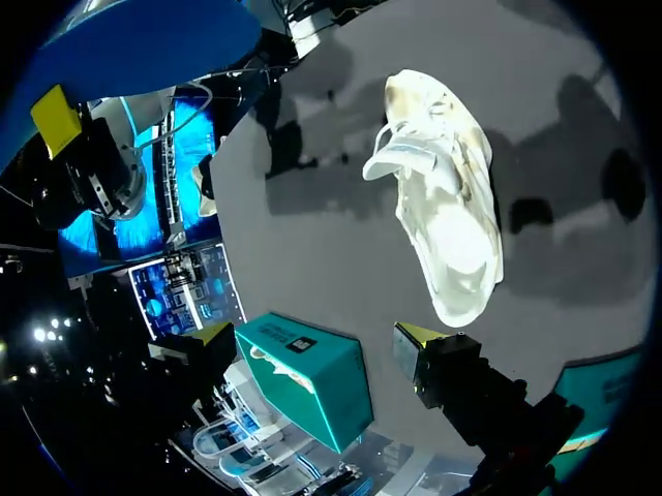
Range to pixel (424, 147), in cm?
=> 13.3 centimetres.
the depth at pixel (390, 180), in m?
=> 0.294 metres.
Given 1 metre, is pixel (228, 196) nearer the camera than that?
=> Yes.
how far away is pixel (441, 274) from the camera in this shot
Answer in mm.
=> 190 millimetres.
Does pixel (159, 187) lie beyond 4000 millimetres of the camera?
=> No.
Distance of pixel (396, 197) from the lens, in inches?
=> 11.6 inches.
